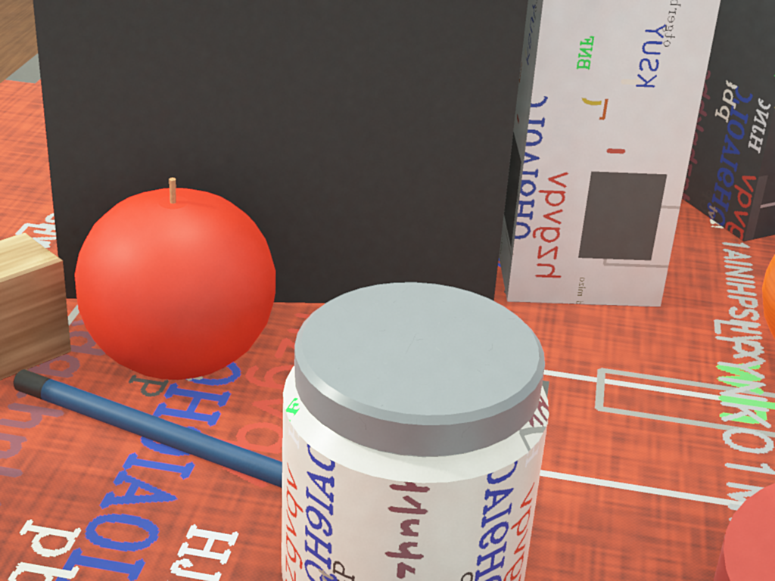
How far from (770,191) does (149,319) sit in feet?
1.11

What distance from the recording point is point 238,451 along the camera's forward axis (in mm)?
469

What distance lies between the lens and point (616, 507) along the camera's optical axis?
0.47m

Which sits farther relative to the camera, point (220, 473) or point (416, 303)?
point (220, 473)

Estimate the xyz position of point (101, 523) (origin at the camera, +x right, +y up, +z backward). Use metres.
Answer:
(-0.102, -0.083, -0.444)

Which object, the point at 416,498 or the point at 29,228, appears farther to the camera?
the point at 29,228

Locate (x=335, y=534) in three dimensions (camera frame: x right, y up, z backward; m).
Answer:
(-0.016, -0.073, -0.373)

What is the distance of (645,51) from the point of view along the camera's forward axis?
525 mm

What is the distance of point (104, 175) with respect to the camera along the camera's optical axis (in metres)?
0.54

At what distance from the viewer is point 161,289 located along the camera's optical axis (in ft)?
1.56

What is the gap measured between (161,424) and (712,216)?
33.8cm

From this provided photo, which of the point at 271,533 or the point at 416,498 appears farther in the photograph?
the point at 271,533

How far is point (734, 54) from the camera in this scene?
0.63 metres

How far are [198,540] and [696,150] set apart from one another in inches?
14.54

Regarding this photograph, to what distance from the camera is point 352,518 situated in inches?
14.42

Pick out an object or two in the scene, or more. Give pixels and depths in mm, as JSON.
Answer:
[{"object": "pen", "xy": [150, 427], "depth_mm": 481}]

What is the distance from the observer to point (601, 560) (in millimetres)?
441

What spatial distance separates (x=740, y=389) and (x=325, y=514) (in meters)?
0.24
